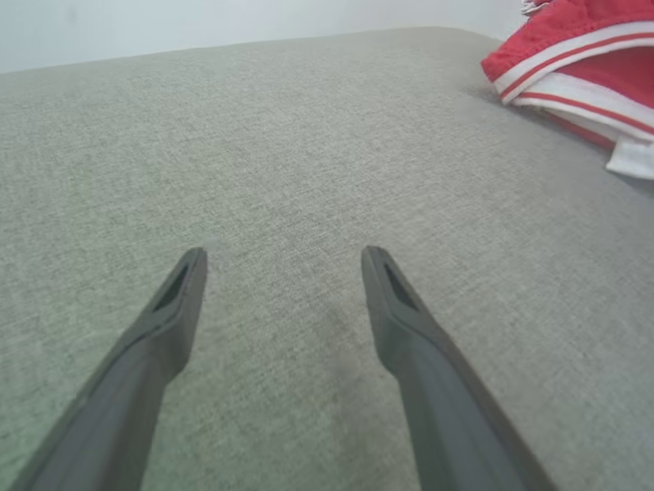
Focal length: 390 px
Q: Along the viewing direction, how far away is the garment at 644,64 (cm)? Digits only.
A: 26.4
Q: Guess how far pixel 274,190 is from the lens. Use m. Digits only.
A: 0.168
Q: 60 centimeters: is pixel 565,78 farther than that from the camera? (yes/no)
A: No
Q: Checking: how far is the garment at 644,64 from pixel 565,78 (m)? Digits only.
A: 0.044
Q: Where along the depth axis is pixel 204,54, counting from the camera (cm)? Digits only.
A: 27.7
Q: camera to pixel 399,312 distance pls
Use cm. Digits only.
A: 8.7
